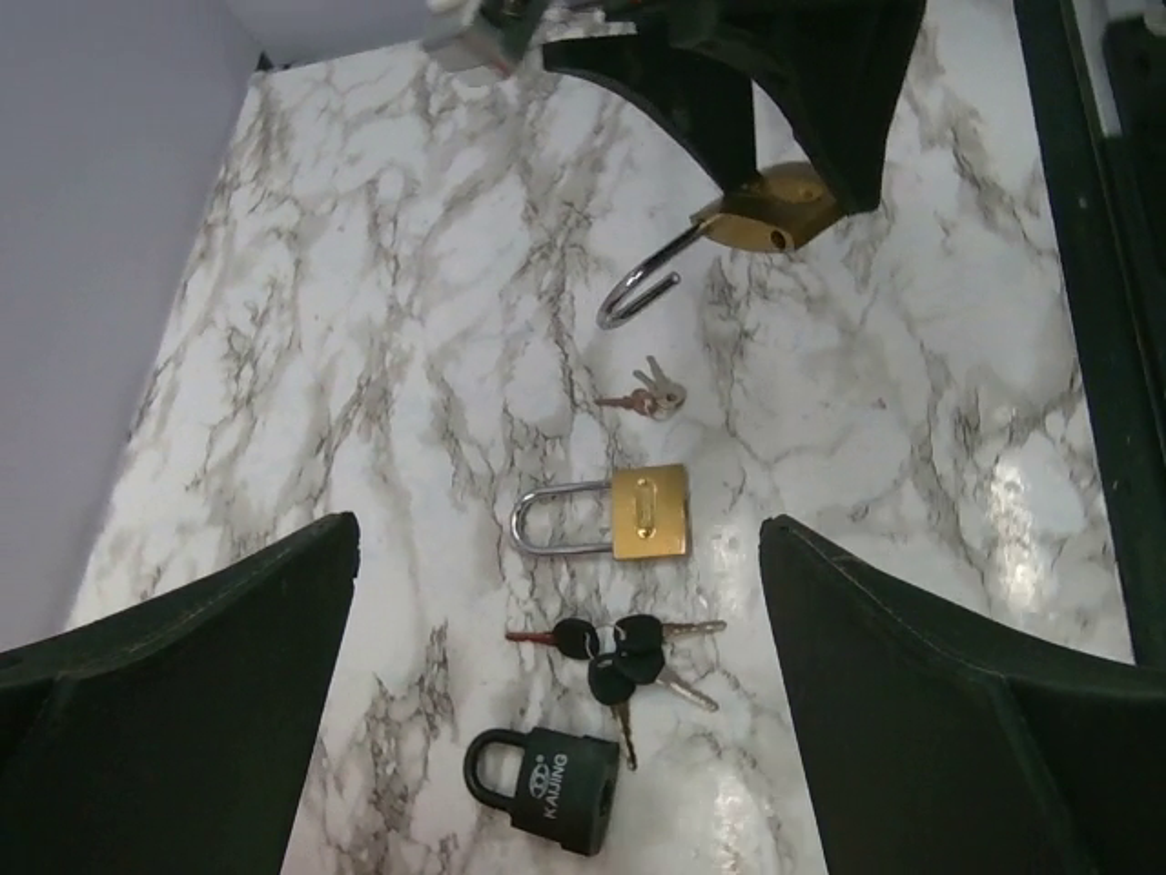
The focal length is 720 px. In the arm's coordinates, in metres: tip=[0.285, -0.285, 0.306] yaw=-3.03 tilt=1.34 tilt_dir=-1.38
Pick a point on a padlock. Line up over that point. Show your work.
Padlock: at (565, 792)
Where the gripper would land: (737, 694)
Gap right in the picture ≈ -0.090 m
Gap up in the picture ≈ -0.048 m
Picture right, in the arm's axes = (cos(yaw), sin(yaw)) = (cos(-3.03), sin(-3.03)) = (-0.994, -0.111)
Picture up, in the arm's axes = (-sin(yaw), cos(yaw)) = (0.111, -0.994)
Move = gap right * picture right + gap up * picture up = -0.090 * (-0.994, -0.111) + (-0.048) * (0.111, -0.994) = (0.084, 0.058) m
New position = tip + move = (0.285, -0.285) + (0.084, 0.058) = (0.369, -0.227) m
Distance to move = sqrt(0.084^2 + 0.058^2) = 0.102 m
Already lined up (within 0.02 m)? 0.102 >= 0.02, so no
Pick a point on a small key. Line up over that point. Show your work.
Small key: at (572, 637)
Where the gripper would land: (737, 694)
Gap right in the picture ≈ -0.090 m
Gap up in the picture ≈ 0.033 m
Picture right, in the arm's axes = (cos(yaw), sin(yaw)) = (cos(-3.03), sin(-3.03)) = (-0.994, -0.111)
Picture up, in the arm's axes = (-sin(yaw), cos(yaw)) = (0.111, -0.994)
Move = gap right * picture right + gap up * picture up = -0.090 * (-0.994, -0.111) + 0.033 * (0.111, -0.994) = (0.093, -0.023) m
New position = tip + move = (0.285, -0.285) + (0.093, -0.023) = (0.378, -0.308) m
Distance to move = sqrt(0.093^2 + (-0.023)^2) = 0.096 m
Already lined up (within 0.02 m)? 0.096 >= 0.02, so no
